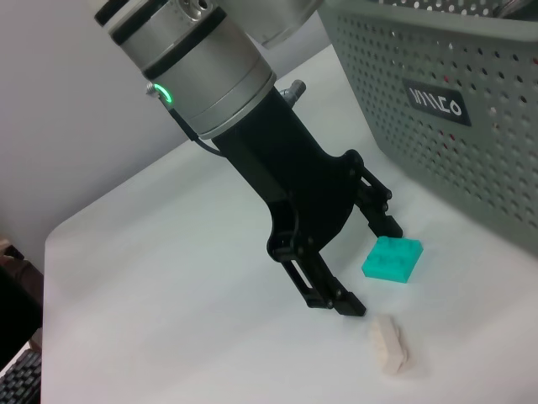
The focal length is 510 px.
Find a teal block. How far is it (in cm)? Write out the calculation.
Location: (391, 261)
Edges: (369, 255), (416, 262)
Size in the image = √((416 − 369)² + (262 − 255)²) = 48 px
Real size ≈ 3.3 cm
Distance = focal length × real size / size in the image = 510 × 3.3 / 48 = 35.1 cm
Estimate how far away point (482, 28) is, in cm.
21.2
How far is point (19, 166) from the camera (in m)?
0.65
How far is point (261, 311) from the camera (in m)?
0.38
